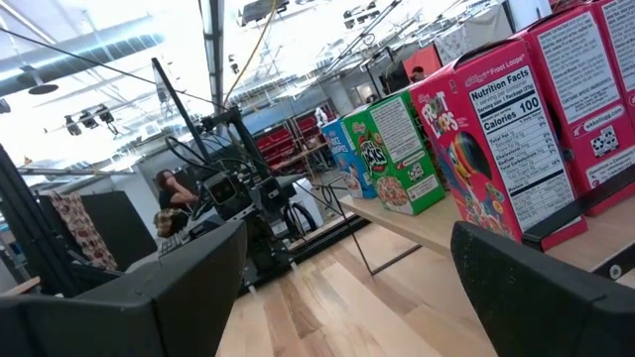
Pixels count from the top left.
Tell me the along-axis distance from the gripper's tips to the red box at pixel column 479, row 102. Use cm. roughly 8 centimeters
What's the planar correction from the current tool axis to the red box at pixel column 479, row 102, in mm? right 76 millimeters / up 34 millimeters
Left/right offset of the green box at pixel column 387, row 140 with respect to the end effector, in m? right 0.05 meters
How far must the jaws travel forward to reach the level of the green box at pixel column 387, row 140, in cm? roughly 21 centimeters
